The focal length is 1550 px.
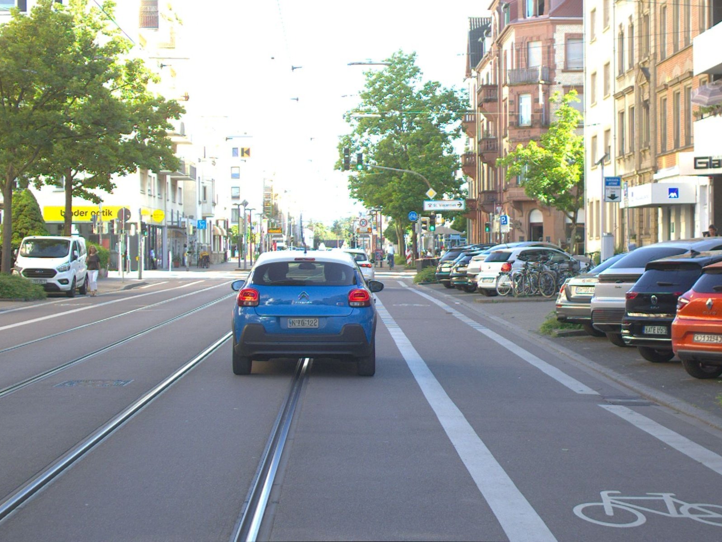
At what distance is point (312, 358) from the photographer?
1750 cm

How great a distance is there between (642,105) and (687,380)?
161ft

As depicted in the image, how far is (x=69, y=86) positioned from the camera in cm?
4500

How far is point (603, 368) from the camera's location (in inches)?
806

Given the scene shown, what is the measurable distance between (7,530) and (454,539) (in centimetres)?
240

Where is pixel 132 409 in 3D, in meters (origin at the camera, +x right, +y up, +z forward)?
(-2.17, -1.30, 14.69)

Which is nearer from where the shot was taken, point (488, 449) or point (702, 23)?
point (488, 449)

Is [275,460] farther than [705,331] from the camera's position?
No

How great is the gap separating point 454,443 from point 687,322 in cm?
610

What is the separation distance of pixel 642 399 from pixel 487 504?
7616 millimetres

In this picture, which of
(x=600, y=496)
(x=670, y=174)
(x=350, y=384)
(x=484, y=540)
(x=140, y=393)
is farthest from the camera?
(x=670, y=174)

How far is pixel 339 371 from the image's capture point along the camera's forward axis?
18712mm

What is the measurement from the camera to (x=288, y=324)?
17.4 meters

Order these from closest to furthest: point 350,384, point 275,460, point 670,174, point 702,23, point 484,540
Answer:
point 484,540 → point 275,460 → point 350,384 → point 702,23 → point 670,174

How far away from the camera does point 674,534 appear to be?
328 inches

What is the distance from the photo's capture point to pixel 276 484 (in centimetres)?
1023

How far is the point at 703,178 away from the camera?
54245mm

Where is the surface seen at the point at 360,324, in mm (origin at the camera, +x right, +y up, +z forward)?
(-1, -603, 17429)

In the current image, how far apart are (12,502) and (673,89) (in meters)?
52.0

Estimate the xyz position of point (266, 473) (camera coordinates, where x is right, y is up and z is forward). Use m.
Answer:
(-0.64, -1.36, 10.45)

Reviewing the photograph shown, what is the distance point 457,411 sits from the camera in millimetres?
14610

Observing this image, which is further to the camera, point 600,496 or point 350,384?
point 350,384

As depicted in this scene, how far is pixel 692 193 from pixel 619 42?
19.9m
